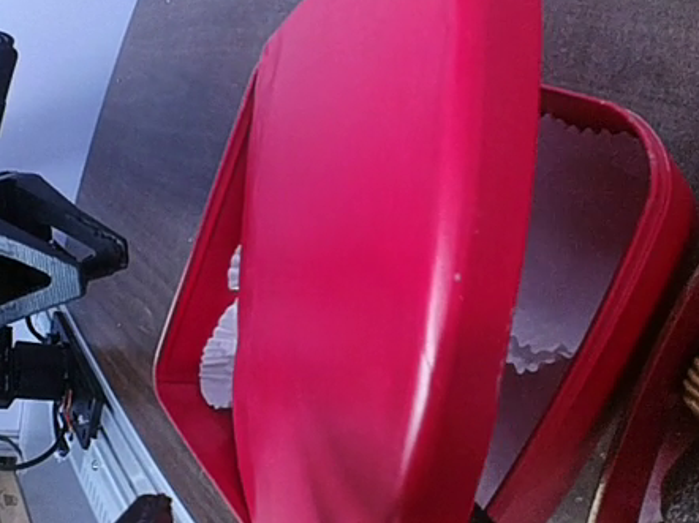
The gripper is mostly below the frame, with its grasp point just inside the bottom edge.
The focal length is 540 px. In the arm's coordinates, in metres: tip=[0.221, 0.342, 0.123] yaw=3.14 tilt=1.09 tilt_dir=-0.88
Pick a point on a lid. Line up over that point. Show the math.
Lid: pixel (396, 128)
Going straight down, the gripper lands at: (322, 518)
Gap right in the image ~ 0.038 m
Gap up in the image ~ 0.061 m
Image right, in the arm's axes = (cos(yaw), sin(yaw)) = (cos(3.14), sin(3.14)) = (-1.000, 0.002)
Image up, in the arm's axes = (-sin(yaw), cos(yaw)) = (-0.002, -1.000)
Move = gap right * image right + gap up * image up = 0.038 * (-1.000, 0.002) + 0.061 * (-0.002, -1.000) = (-0.038, -0.061) m
Goal = tip + move = (0.221, 0.342) + (-0.038, -0.061) = (0.183, 0.281) m
Distance to move = sqrt((-0.038)**2 + (-0.061)**2) = 0.072 m
Already lined up (within 0.02 m)? 0.072 >= 0.02, so no
